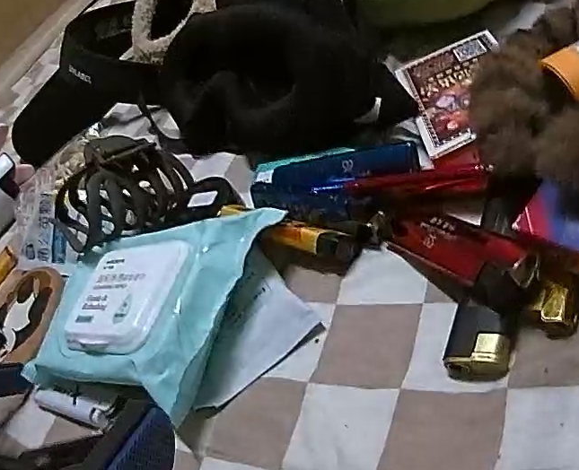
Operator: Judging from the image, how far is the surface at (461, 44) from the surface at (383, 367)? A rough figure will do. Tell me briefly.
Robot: As the crow flies, the surface at (461, 44) to the surface at (383, 367) is 0.19 m.
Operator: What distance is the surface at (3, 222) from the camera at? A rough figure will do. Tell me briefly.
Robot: In this image, the depth of the surface at (3, 222) is roughly 0.46 m.
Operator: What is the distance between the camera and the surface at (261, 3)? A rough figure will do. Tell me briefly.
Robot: The z-distance from the camera to the surface at (261, 3) is 0.31 m.
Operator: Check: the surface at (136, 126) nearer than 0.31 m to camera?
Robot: no
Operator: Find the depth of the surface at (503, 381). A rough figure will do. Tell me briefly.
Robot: The surface at (503, 381) appears at a camera distance of 0.17 m.
